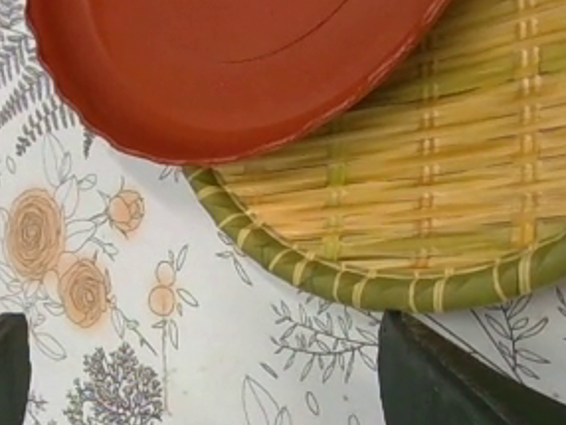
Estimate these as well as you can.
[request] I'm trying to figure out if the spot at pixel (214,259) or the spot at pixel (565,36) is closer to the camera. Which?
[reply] spot at pixel (565,36)
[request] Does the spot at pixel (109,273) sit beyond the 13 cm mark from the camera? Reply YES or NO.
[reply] YES
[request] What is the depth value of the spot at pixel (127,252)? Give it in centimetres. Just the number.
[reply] 29.3
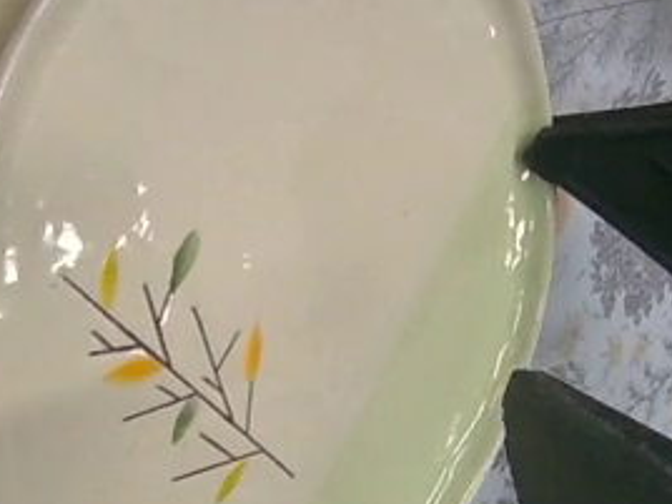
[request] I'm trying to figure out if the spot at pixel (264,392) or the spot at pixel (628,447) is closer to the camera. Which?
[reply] spot at pixel (628,447)
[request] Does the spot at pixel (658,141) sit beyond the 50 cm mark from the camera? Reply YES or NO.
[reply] NO
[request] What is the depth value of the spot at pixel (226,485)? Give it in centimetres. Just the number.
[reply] 23.2
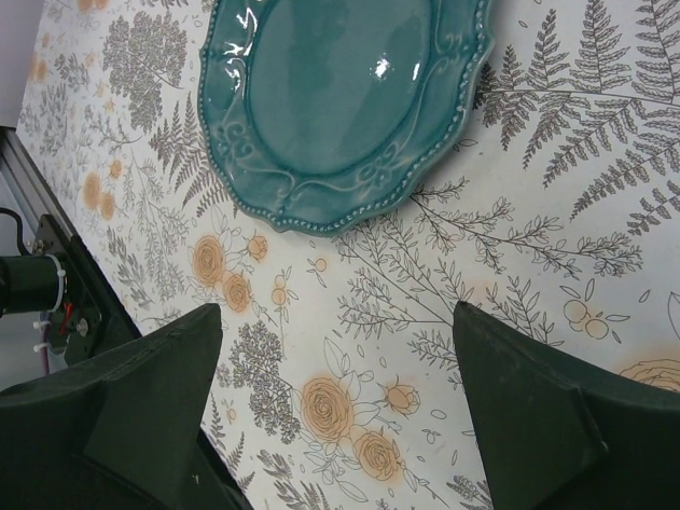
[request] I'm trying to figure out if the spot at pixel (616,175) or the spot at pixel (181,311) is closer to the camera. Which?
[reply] spot at pixel (616,175)
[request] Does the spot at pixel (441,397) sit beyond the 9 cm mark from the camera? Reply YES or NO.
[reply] YES
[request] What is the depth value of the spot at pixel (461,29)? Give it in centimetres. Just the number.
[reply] 18.7
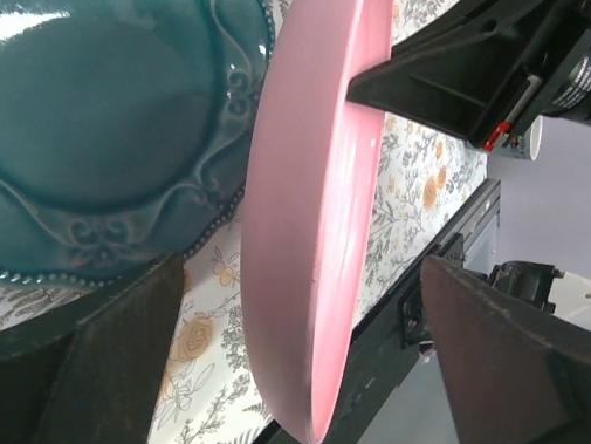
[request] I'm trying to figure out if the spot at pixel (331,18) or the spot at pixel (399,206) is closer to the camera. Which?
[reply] spot at pixel (331,18)
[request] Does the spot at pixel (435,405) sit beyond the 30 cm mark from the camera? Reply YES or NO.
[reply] YES
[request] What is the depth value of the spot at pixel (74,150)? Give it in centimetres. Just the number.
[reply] 20.2
